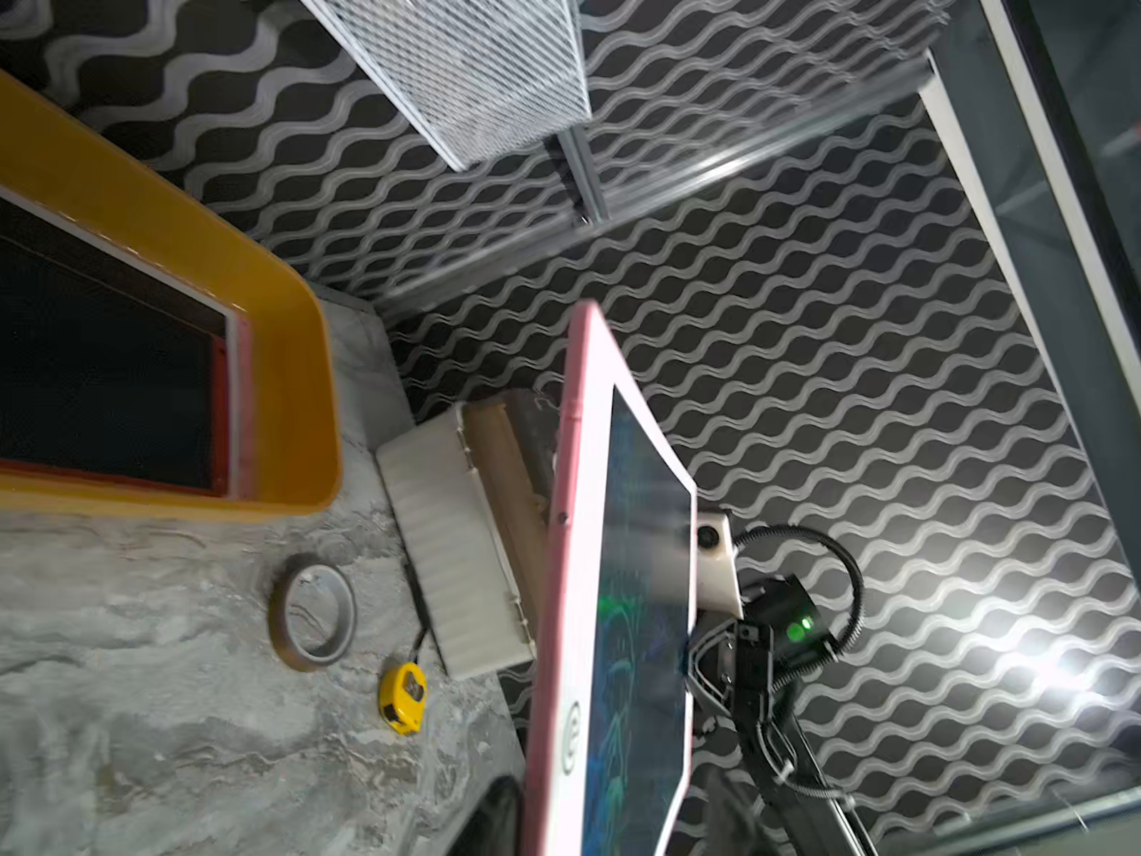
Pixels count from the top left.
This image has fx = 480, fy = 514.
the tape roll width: 3 inches
